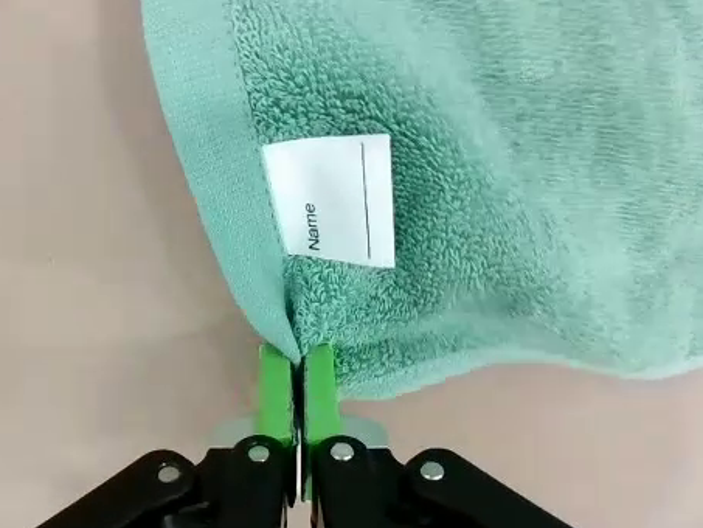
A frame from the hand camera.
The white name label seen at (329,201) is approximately 2.9 centimeters in width.
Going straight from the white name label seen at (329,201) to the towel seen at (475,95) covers 4.9 centimeters.
